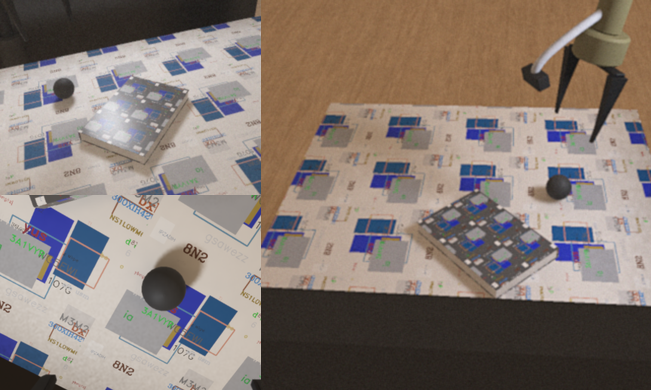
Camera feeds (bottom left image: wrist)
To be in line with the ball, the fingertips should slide 0.9 cm to the right.
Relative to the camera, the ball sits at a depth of 22.6 cm.
